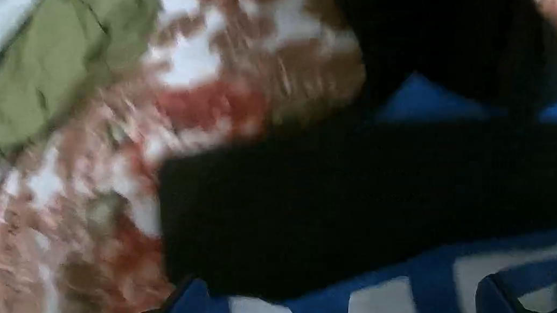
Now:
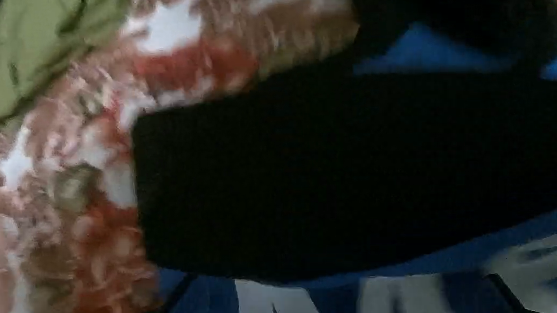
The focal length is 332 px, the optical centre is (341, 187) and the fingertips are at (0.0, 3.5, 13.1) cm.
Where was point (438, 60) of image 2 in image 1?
[436, 109]
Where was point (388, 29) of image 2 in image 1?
[391, 76]
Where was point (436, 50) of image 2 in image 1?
[434, 100]
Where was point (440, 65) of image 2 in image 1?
[438, 115]
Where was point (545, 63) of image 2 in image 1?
[544, 107]
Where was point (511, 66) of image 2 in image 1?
[509, 111]
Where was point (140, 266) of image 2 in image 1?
[166, 289]
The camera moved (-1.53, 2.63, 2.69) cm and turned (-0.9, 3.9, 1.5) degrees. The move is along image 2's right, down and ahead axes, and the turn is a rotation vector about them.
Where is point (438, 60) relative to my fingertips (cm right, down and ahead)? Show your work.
In image 1: (436, 109)
Lens distortion: too large to triangulate
Depth ≈ 20.1 cm
Right of the camera ≈ 6.4 cm
Down from the camera ≈ -8.4 cm
From the fingertips = (right, down, depth) − fingertips = (6.4, -8.4, 20.1) − (0.0, 3.5, 13.1) = (6.4, -11.9, 7.0) cm
Is that point where the fingertips would close? no
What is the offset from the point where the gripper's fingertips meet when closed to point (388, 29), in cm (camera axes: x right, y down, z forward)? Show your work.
In image 1: (391, 76)
Lens distortion: too large to triangulate
Depth ≈ 21.1 cm
Right of the camera ≈ 3.3 cm
Down from the camera ≈ -11.0 cm
From the fingertips = (right, down, depth) − fingertips = (3.3, -11.0, 21.1) − (0.0, 3.5, 13.1) = (3.3, -14.5, 8.0) cm
Is that point where the fingertips would close? no
